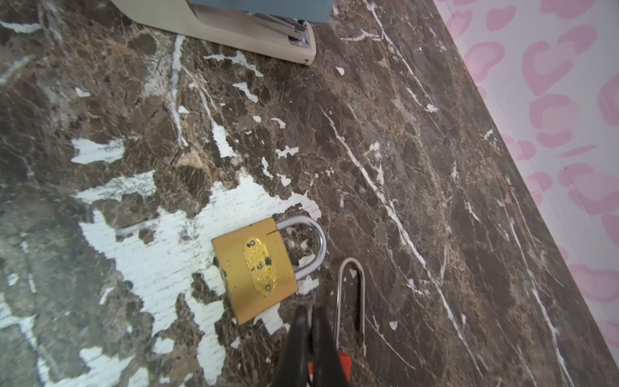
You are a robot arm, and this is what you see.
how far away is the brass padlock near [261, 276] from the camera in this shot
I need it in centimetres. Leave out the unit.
12.7
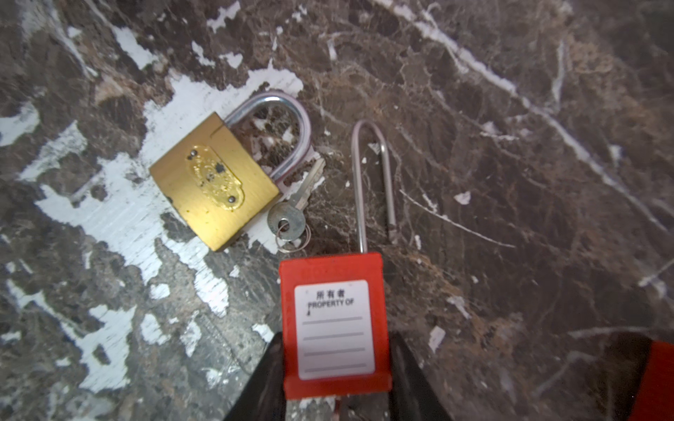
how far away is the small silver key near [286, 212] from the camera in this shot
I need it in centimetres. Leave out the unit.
11.9
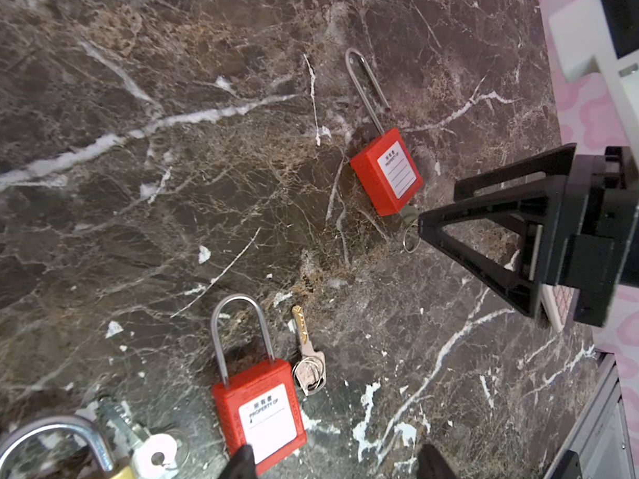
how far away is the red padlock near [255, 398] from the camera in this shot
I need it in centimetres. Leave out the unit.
18.0
